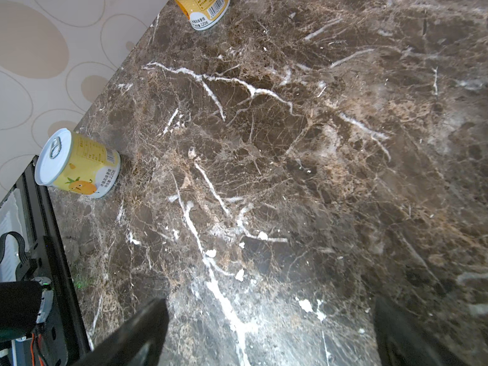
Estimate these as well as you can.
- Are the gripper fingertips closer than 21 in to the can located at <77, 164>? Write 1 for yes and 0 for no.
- 1
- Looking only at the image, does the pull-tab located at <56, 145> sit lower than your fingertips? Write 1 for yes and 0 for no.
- 0.
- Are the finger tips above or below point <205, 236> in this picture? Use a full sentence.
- The finger tips appear below point <205, 236> in the picture.
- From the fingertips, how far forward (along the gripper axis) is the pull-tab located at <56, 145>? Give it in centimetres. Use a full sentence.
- Only counting the approach direction, the pull-tab located at <56, 145> is forward of the fingertip plane by 21.7 cm.
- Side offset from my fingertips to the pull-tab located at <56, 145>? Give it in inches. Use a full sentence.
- The horizontal offset in the image from the tool tip to the pull-tab located at <56, 145> is 11.1 in left.
